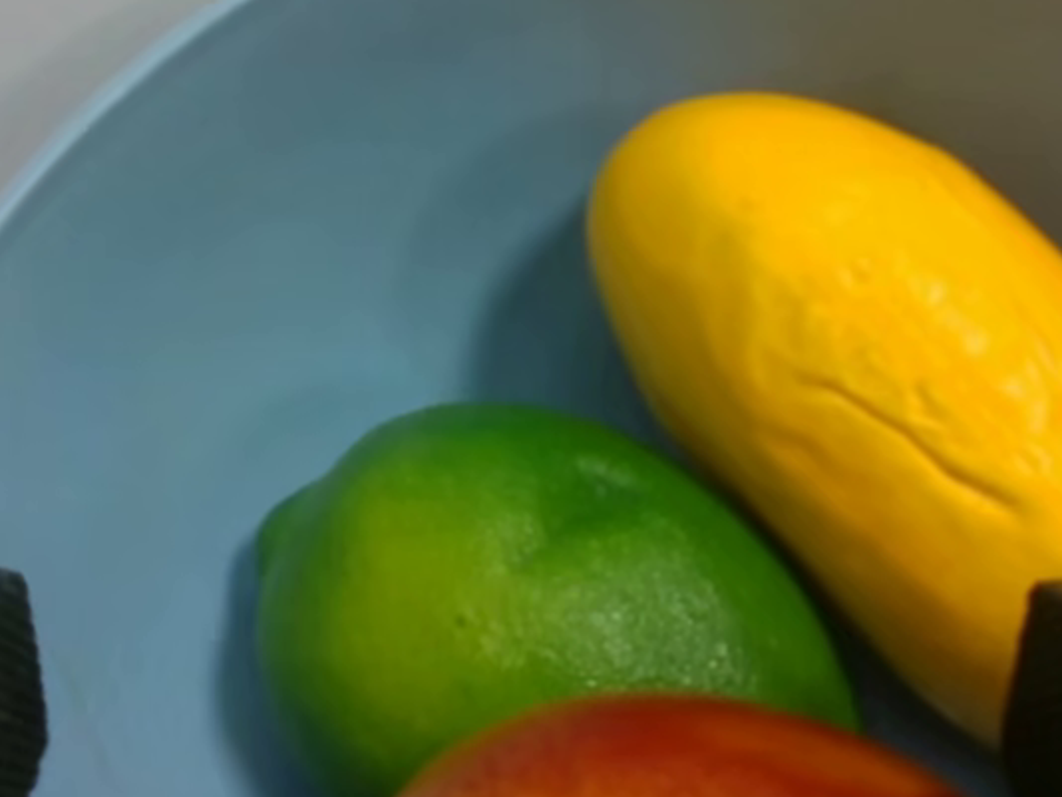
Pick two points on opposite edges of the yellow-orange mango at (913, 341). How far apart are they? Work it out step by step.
True size: about 5.4 cm
Edges: (748, 500), (1034, 226)
Size in the image = sqrt((1034 - 748)^2 + (500 - 226)^2) = 396 px
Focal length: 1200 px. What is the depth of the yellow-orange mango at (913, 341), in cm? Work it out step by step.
Depth = focal length * true size / size in the image = 1200 * 5.4 / 396 = 16.4 cm
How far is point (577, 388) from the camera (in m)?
0.207
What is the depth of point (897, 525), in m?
0.154
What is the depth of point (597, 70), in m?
0.194
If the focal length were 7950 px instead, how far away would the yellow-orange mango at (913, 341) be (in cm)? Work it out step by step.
Depth = focal length * true size / size in the image = 7950 * 5.4 / 396 = 108.4 cm
